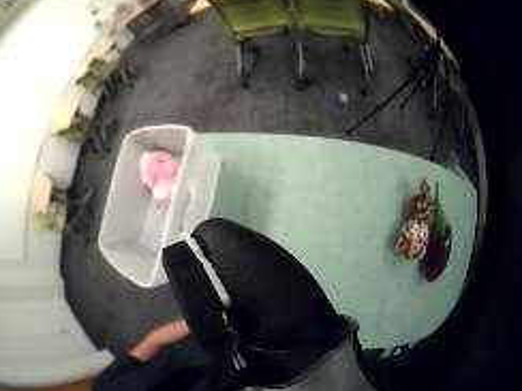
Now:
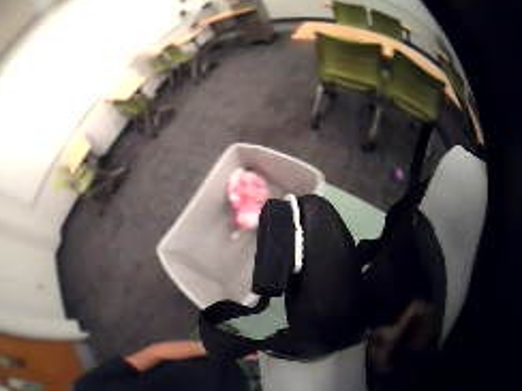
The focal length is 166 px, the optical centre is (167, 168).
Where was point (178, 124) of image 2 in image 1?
[125, 131]
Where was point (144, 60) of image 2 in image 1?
[75, 83]
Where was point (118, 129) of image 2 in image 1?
[75, 156]
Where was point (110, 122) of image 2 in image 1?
[64, 154]
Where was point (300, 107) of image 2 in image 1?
[228, 73]
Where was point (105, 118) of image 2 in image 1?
[58, 151]
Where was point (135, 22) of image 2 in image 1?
[55, 50]
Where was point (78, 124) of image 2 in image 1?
[35, 167]
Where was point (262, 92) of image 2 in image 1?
[189, 73]
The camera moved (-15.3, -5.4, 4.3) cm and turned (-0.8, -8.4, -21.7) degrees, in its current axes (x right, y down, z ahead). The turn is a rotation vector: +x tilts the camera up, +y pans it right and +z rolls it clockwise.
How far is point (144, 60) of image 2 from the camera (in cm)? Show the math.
In image 1: (75, 83)
Lens distortion: too large to triangulate
Estimated depth ≈ 230.7 cm
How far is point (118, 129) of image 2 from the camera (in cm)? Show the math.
In image 1: (75, 156)
Lens distortion: too large to triangulate
Estimated depth ≈ 241.2 cm
